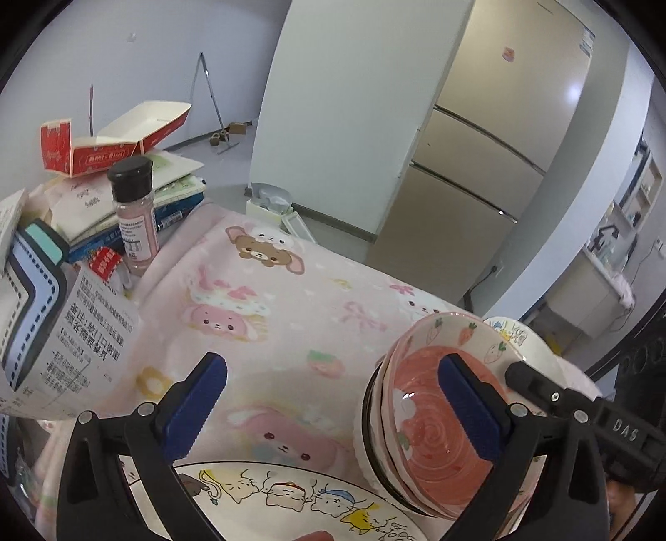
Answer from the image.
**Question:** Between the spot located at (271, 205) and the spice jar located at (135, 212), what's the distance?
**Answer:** The distance is about 1262 millimeters.

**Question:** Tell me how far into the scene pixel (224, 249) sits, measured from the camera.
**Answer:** It's 238 millimeters away.

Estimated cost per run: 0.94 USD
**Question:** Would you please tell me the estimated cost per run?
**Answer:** 0.94 USD

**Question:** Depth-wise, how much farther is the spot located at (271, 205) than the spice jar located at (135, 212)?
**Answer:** It's 1195 millimeters farther away.

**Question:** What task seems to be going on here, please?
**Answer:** Handling or stacking dishes

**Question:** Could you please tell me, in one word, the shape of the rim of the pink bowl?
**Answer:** Round

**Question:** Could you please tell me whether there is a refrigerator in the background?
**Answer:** Yes, there is.

